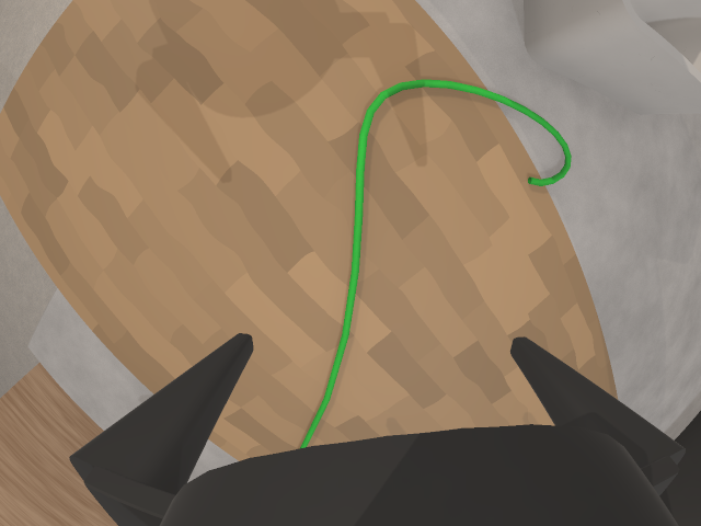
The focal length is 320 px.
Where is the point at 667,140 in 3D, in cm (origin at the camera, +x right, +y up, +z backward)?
(28.3, 10.9, -17.4)

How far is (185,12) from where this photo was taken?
0.449ft

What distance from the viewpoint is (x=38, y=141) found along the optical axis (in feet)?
0.486

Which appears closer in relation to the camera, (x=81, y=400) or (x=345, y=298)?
(x=345, y=298)

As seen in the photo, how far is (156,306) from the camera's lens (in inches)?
7.51

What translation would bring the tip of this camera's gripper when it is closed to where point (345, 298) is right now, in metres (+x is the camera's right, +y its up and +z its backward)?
(-0.016, 0.010, -0.080)

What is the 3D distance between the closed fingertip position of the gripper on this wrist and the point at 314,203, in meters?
0.096

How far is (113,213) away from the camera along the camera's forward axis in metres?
0.170

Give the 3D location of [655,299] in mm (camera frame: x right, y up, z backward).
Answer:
(306, -37, -221)

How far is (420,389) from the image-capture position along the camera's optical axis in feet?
0.725

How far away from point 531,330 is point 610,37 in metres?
0.200

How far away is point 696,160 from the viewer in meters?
0.180

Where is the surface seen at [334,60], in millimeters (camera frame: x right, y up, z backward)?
(-9, 111, -154)

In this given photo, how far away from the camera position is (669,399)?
0.283 metres

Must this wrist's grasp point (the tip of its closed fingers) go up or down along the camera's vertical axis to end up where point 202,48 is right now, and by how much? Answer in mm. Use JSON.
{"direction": "up", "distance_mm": 156}

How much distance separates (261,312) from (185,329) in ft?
0.188

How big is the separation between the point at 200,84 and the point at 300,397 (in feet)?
0.704

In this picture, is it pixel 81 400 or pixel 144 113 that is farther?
pixel 81 400

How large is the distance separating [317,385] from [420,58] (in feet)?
0.718

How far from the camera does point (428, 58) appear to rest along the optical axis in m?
0.156

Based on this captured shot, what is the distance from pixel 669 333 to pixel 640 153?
226mm

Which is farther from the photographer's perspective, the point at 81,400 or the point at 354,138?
the point at 81,400

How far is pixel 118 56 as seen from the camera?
0.459 feet

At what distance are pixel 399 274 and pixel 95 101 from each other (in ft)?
0.757
